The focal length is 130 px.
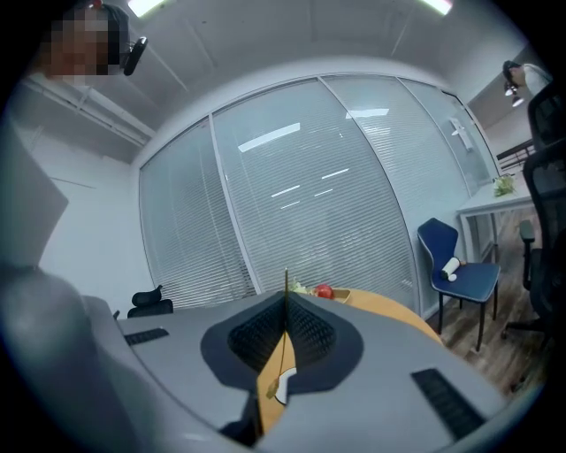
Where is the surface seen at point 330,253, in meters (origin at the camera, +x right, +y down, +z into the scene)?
(0.277, 0.163, 0.790)

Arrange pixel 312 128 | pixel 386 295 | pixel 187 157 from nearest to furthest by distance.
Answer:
pixel 386 295 < pixel 312 128 < pixel 187 157

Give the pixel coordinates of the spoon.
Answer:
(281, 354)

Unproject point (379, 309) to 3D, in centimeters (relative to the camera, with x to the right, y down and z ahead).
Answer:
(30.2, 26.3, 33.5)

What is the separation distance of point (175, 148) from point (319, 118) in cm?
136.5

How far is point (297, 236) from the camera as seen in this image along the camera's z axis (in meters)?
0.82

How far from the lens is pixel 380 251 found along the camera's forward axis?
2.462 feet

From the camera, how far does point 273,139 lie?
872mm

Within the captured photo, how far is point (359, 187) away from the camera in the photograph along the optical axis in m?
0.79

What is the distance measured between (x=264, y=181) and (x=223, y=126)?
0.69 metres

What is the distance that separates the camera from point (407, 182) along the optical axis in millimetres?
739

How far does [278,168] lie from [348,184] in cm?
47.2

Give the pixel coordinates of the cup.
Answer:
[283,386]

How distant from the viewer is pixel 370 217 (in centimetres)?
77.0

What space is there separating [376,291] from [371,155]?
36.97 inches

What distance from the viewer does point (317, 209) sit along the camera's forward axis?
0.81 m

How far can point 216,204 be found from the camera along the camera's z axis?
905 millimetres

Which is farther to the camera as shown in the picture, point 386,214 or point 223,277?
point 223,277

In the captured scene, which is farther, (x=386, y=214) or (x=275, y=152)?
(x=275, y=152)
